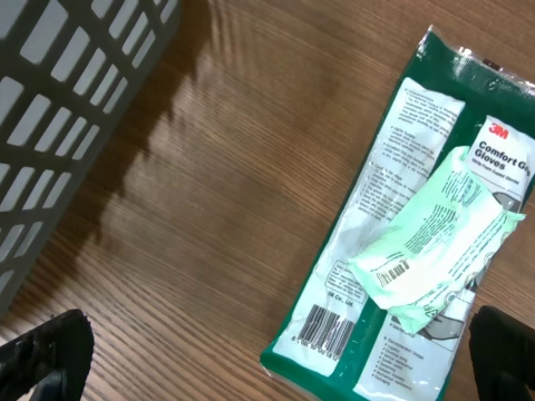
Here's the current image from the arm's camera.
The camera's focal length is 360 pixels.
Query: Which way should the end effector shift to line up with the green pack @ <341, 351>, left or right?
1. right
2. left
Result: 1
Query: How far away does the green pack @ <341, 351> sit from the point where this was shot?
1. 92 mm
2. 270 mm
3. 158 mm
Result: 2
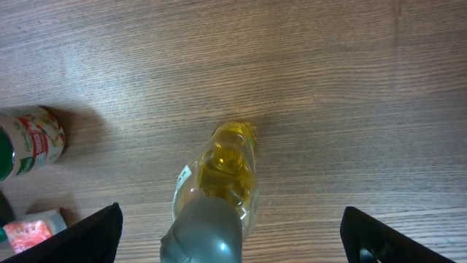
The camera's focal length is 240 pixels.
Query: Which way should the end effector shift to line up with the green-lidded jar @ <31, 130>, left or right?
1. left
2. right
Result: 1
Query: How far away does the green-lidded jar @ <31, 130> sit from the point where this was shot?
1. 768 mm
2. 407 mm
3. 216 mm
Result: 3
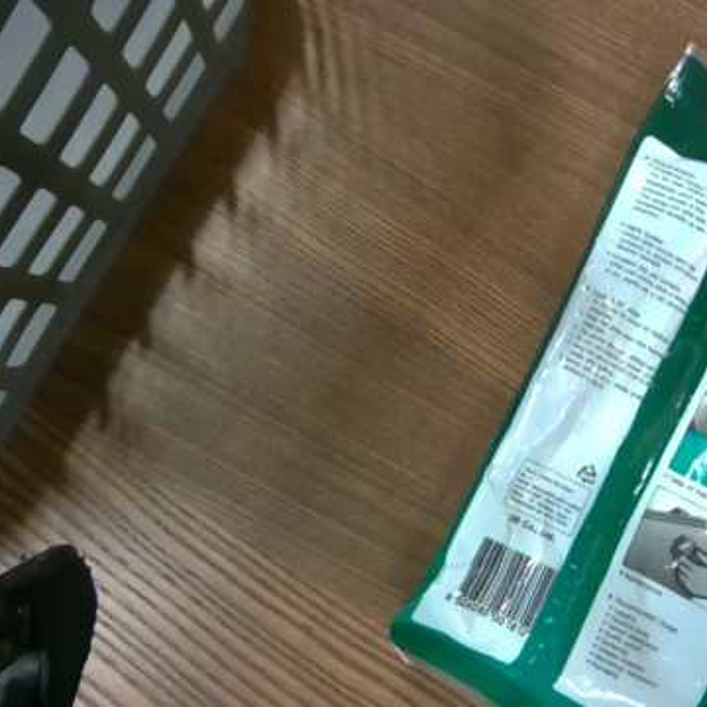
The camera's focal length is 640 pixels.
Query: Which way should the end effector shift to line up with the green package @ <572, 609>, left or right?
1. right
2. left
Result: 1
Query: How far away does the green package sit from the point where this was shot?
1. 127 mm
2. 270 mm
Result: 2
